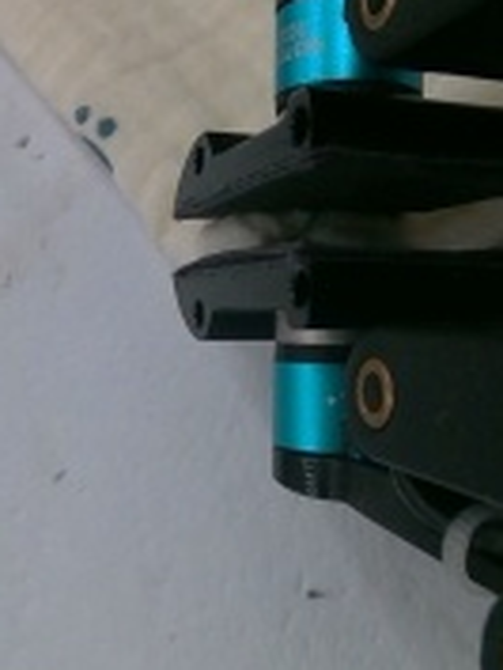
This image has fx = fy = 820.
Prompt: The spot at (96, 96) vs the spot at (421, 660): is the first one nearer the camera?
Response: No

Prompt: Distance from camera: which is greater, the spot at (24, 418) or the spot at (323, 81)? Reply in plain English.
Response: The spot at (24, 418), by depth.

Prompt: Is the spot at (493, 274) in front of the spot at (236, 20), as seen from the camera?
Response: Yes

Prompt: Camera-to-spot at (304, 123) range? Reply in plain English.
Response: Its depth is about 7.9 cm.

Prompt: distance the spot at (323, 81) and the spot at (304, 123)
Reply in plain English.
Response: Looks like 0.5 cm.

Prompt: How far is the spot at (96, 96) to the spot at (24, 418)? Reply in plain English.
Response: roughly 5.6 cm

